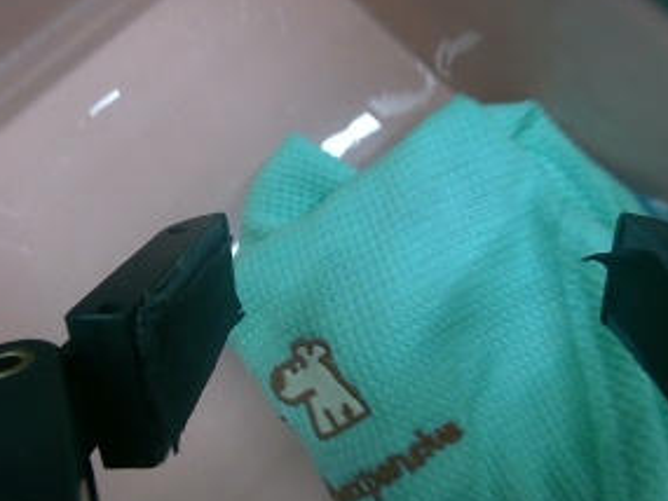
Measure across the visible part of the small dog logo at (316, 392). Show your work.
Real size ≈ 2.2 cm
Edge pixels: (291, 353), (341, 432)
Size in the image = √((341 − 291)² + (432 − 353)²) = 93 px
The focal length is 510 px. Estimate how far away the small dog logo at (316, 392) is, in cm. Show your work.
Distance = focal length × real size ÷ size in the image = 510 × 2.2 ÷ 93 = 12.1 cm
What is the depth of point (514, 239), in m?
0.13
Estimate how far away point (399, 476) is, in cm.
11.7
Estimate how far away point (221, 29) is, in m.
0.19
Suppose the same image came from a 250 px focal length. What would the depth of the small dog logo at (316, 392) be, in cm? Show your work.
Distance = focal length × real size ÷ size in the image = 250 × 2.2 ÷ 93 = 5.9 cm
